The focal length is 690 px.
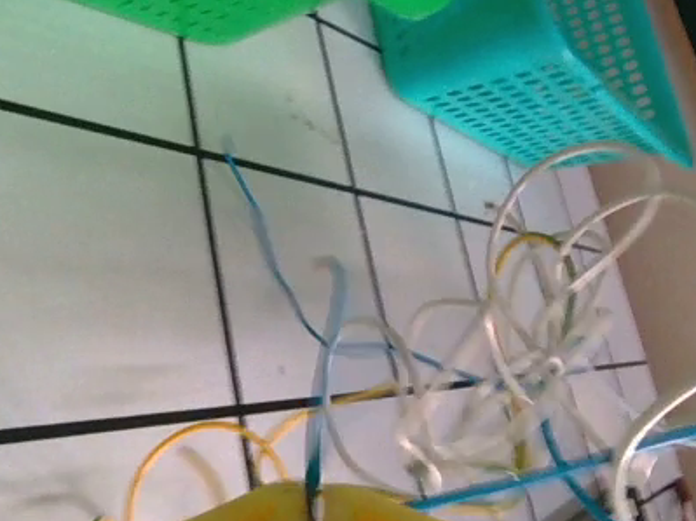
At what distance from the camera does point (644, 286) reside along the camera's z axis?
698 millimetres

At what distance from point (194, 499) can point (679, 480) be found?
50.2cm

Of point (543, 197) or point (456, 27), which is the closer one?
point (456, 27)

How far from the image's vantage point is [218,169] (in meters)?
0.27

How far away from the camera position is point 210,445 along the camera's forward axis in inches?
8.88

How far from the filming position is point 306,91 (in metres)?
0.34

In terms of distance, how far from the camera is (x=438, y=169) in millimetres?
424

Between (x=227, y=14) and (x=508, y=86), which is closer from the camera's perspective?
(x=227, y=14)

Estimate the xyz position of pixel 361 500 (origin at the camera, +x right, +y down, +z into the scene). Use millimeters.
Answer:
(2, 30, 85)

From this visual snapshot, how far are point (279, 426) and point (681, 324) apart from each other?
0.54m

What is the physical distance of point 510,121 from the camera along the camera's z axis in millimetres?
430

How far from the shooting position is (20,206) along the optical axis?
7.79 inches

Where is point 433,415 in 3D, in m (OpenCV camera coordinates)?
(0.040, 0.074, 0.331)

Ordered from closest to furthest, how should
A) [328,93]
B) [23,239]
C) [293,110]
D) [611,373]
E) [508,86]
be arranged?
1. [23,239]
2. [293,110]
3. [328,93]
4. [508,86]
5. [611,373]

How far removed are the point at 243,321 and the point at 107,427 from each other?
71mm

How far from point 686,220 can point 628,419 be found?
9.37 inches

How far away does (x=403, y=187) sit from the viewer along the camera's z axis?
0.38 meters
